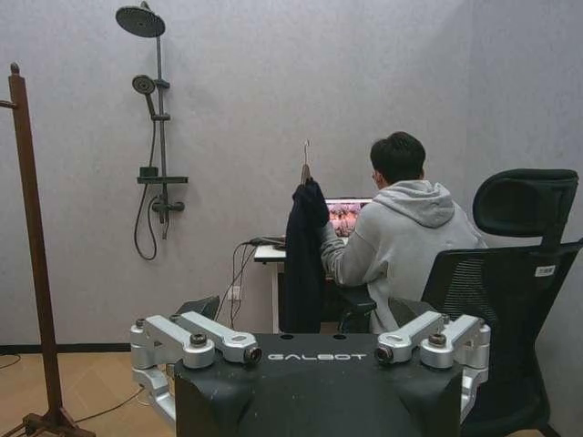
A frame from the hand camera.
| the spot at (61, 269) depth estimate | 2.2m |
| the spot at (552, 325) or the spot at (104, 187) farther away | the spot at (104, 187) |
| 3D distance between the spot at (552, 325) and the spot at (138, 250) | 2.2m |
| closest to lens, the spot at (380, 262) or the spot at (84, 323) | the spot at (380, 262) |
